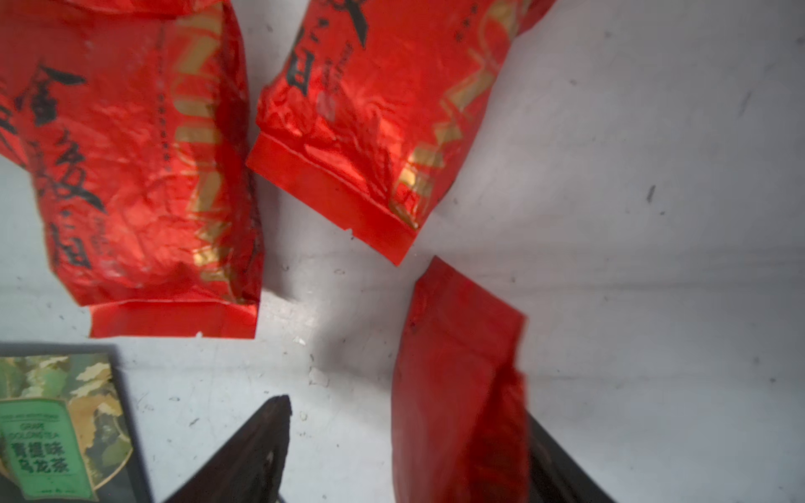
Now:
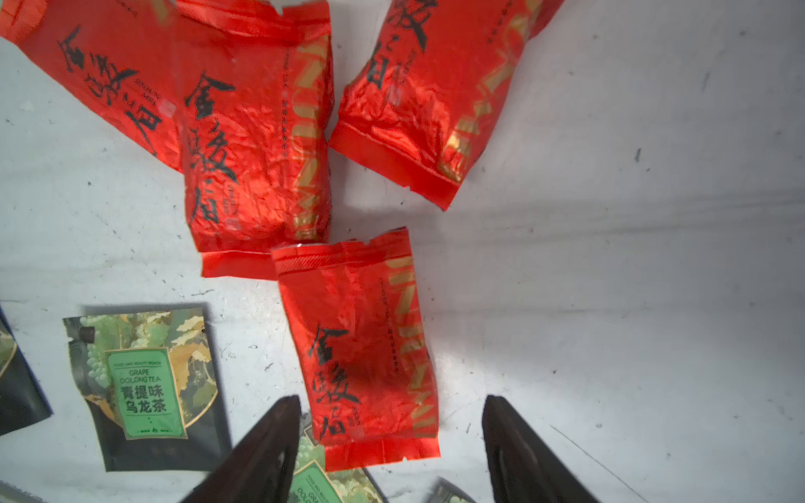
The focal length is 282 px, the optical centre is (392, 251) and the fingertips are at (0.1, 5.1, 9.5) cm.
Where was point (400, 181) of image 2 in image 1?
[339, 221]
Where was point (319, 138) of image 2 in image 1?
[221, 146]
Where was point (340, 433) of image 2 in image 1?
out of view
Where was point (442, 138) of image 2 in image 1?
[392, 171]
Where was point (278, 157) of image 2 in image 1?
[160, 173]
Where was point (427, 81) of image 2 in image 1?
[369, 91]
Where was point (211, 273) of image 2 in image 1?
[102, 332]
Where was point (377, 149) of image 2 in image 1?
[311, 174]
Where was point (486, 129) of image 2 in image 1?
[454, 159]
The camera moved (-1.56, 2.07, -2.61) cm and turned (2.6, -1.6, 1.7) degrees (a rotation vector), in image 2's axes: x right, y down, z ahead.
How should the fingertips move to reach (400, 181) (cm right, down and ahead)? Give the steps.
Same point in image 1: (339, 221)
Lens distortion: small
With the camera's turn undone = (339, 221) rotated by (-2.6, 1.6, -1.7) degrees = (347, 235)
Disparity in y = 235 − 181 = 54 px
Pixels from centre = 235 − 251 = -16 px
Depth = (focal length × move down − pixels from centre × move ahead) / disparity = (282 × 2.07 − (-16) × (-2.61)) / 54 = (583.74 − 41.76) / 54 = 541.98 / 54 = 10.0 cm
Right of the camera ≈ 0.3 cm
Down from the camera ≈ -2.3 cm
Offset = (right, down, depth) − fingertips = (0.3, -2.3, 10.0) − (0.1, 5.1, 9.5) = (0.2, -7.4, 0.5) cm
Would closing now pinch that exact spot? no
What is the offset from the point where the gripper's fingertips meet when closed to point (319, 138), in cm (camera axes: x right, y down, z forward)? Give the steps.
Same point in image 1: (221, 146)
Lens distortion: small
With the camera's turn undone = (221, 146) rotated by (-2.6, 1.6, -1.7) degrees = (231, 167)
Disparity in x = 231 − 319 = -88 px
Pixels from centre = 231 − 392 = -161 px
Depth = (focal length × move right − pixels from centre × move ahead) / disparity = (282 × (-1.56) − (-161) × (-2.61)) / (-88) = (-439.92 − 420.21) / (-88) = -860.13 / (-88) = 9.8 cm
Right of the camera ≈ -2.5 cm
Down from the camera ≈ -3.6 cm
Offset = (right, down, depth) − fingertips = (-2.5, -3.6, 9.8) − (0.1, 5.1, 9.5) = (-2.6, -8.7, 0.3) cm
Would closing now pinch that exact spot? no
